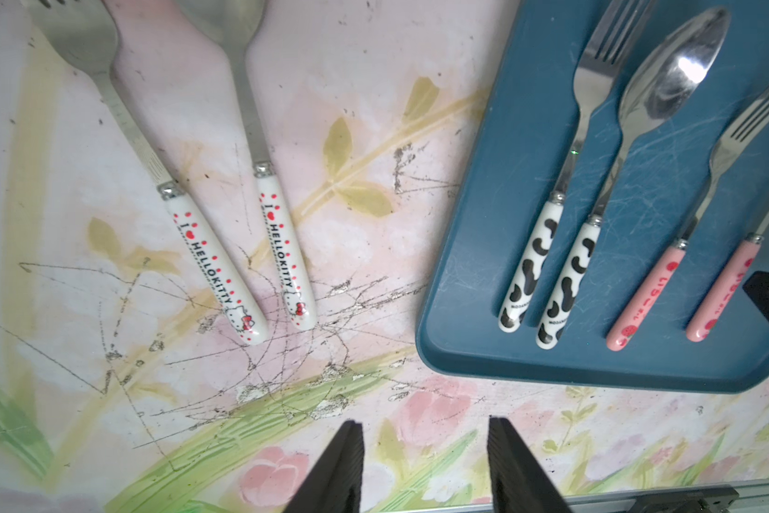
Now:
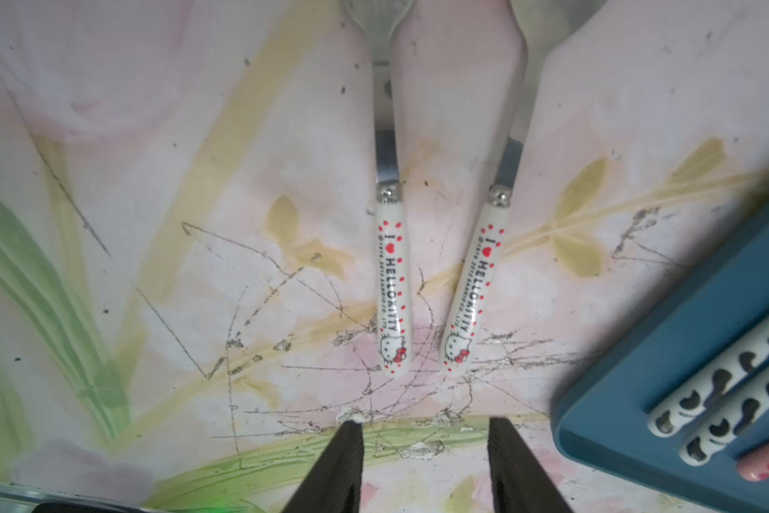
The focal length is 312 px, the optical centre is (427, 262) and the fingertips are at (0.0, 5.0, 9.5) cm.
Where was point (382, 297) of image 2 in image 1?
[206, 277]
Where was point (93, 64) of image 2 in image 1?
out of view
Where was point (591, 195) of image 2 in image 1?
[349, 149]
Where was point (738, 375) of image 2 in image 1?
[537, 259]
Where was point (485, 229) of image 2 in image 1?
[261, 198]
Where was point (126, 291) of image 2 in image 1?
out of view
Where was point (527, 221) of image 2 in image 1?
[307, 183]
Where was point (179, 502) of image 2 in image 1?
out of view
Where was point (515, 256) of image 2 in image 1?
[314, 215]
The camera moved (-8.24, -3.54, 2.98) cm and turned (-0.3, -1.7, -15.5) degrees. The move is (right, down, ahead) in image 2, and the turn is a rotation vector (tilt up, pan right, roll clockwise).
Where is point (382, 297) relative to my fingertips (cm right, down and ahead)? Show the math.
Same point in image 1: (206, 277)
Lens distortion: small
With the camera's turn undone = (206, 277) rotated by (0.3, 1.7, 15.5) degrees = (224, 218)
Disparity in x = 224 - 382 = -158 px
Pixels from centre = 224 - 427 = -203 px
Depth = (focal length * move right - pixels from centre * move ahead) / disparity = (312 * (-8.24) - (-203) * 2.98) / (-158) = (-2570.88 - (-604.94)) / (-158) = -1965.94 / (-158) = 12.4 cm
Right of the camera = (x - centre x) * depth / focal length = (382 - 427) * 12.4 / 312 = -1.8 cm
Down from the camera = (y - centre y) * depth / focal length = (297 - 262) * 12.4 / 312 = 1.4 cm
Offset = (right, down, depth) - fingertips = (-1.8, 1.4, 12.4) - (0.0, 5.0, 9.5) = (-1.8, -3.6, 2.9) cm
Between the fingers? no
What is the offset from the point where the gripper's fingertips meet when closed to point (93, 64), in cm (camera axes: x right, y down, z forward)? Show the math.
Same point in image 1: out of view, so can't triangulate
Estimated depth ~ 9.2 cm
Right of the camera ~ -9.9 cm
Down from the camera ~ -5.5 cm
Offset = (right, down, depth) - fingertips = (-9.9, -5.5, 9.2) - (0.0, 5.0, 9.5) = (-9.9, -10.5, -0.3) cm
Between the fingers? no
